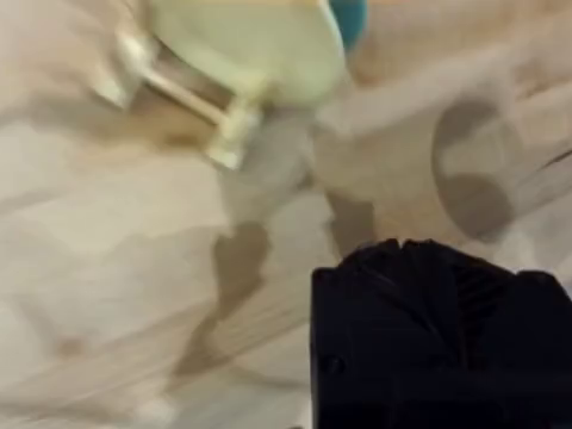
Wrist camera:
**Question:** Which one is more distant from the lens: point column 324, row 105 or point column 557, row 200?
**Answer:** point column 557, row 200

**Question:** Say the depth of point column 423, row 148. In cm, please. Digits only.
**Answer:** 32.1

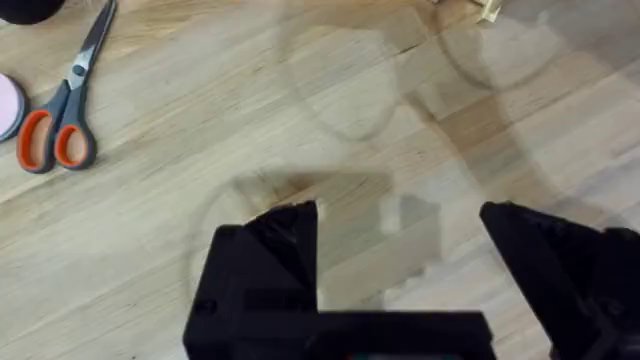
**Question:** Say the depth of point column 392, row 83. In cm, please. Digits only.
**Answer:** 42.1

